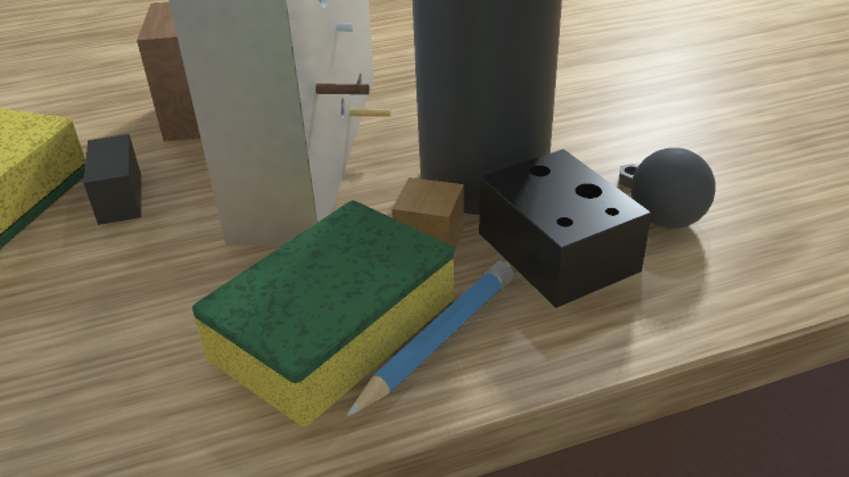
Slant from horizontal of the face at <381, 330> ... 88°
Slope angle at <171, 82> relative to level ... 90°
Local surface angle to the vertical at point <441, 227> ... 0°
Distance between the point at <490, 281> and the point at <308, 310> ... 0.087 metres
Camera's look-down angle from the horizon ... 37°
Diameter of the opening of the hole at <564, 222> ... 0.007 metres
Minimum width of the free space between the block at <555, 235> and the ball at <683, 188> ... 0.017 metres
